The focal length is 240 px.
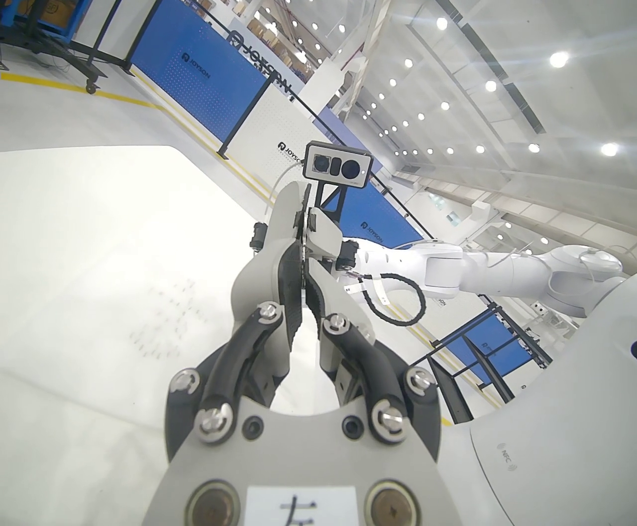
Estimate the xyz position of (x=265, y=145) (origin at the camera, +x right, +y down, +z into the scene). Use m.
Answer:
(-0.547, -1.465, 2.944)

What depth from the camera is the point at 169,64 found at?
2.59 m

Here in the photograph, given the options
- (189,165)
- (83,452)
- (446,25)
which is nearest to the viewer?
(83,452)

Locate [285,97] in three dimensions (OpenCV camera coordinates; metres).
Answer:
(-0.277, -1.921, 2.702)

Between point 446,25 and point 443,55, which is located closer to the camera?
point 446,25

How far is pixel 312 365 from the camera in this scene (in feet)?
1.58

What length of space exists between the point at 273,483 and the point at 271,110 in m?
3.32

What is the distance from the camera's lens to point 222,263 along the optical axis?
1.565 feet

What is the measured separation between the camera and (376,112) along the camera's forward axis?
6308 mm

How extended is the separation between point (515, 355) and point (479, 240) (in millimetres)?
2744

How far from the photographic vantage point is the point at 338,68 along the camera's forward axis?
189.48 inches

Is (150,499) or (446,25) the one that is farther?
(446,25)

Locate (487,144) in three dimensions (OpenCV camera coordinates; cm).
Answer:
(396.1, -262.7, 504.0)

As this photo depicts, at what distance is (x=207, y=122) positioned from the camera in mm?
2855

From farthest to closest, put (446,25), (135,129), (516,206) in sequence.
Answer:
1. (516,206)
2. (446,25)
3. (135,129)

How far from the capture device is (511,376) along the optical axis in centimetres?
390.4

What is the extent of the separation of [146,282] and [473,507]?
0.57 m

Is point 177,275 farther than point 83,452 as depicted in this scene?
Yes

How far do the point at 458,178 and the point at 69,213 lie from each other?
24.587 ft

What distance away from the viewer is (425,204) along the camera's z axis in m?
5.99

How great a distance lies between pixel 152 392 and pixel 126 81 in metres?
3.51

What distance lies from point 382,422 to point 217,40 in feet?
12.00

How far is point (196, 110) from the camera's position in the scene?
9.200 feet
